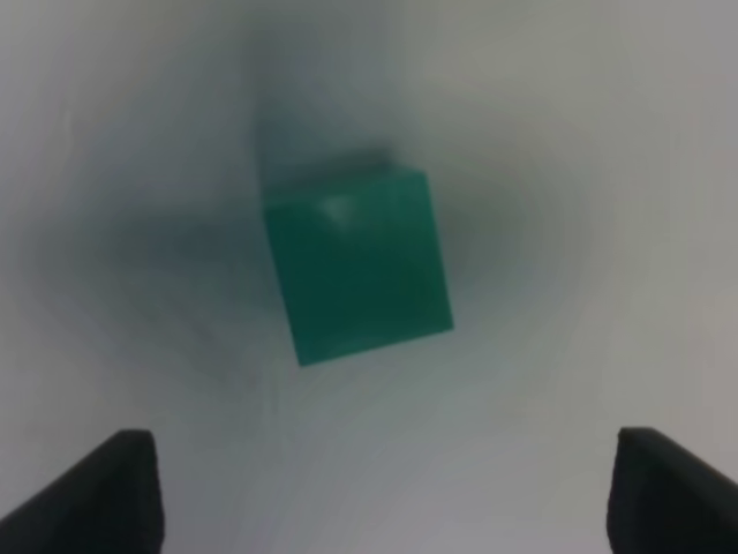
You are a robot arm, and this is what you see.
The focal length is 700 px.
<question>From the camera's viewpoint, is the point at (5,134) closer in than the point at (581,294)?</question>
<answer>Yes.</answer>
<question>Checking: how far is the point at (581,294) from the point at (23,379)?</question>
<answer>17 centimeters.</answer>
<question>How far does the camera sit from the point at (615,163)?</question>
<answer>23 centimeters.</answer>
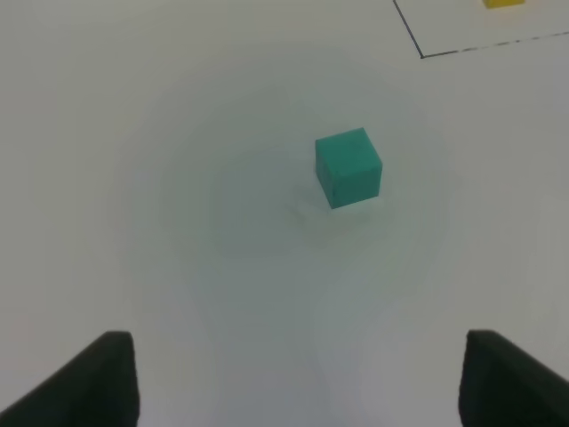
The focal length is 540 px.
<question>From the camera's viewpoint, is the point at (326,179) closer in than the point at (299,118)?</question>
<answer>Yes.</answer>
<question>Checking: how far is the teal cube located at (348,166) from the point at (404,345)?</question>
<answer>13 centimeters.</answer>
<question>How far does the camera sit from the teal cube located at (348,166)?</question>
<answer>39 centimeters.</answer>
